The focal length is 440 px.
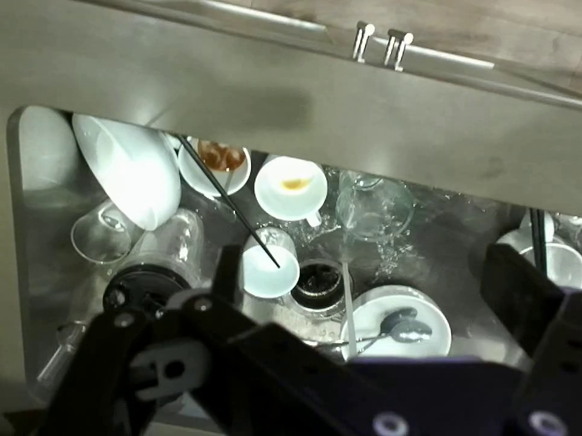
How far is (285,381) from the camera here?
0.270ft

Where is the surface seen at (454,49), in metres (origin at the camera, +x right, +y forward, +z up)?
(0.451, 1.241, 0.468)

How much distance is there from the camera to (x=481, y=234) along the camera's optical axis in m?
0.636

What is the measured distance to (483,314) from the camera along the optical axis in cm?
70.6

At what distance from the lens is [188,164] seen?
0.535m

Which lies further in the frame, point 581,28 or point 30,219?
point 581,28

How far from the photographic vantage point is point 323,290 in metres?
0.702

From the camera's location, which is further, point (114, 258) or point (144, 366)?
point (114, 258)

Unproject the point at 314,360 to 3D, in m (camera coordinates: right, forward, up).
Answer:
(0.005, 0.088, -0.028)

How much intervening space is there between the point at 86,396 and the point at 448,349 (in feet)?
2.296

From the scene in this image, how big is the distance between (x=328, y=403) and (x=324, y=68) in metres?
0.339

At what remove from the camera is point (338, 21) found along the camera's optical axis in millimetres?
1213

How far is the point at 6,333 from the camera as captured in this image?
1.820 ft

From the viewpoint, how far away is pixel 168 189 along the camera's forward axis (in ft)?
1.698

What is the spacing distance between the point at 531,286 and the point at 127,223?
1.758ft

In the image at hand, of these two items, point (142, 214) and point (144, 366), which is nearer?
point (144, 366)

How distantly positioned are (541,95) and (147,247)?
1.481 ft
